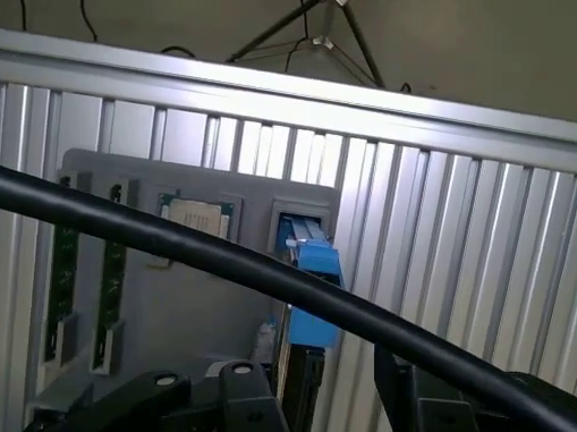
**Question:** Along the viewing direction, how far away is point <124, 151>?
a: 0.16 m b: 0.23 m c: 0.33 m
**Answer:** c

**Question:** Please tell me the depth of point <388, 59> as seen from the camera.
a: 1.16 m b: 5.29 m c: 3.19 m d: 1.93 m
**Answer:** a

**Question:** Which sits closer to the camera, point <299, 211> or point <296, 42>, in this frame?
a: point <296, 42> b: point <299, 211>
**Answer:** b

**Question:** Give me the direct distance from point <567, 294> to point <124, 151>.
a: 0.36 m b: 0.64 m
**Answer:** a

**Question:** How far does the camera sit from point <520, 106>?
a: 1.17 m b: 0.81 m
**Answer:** a

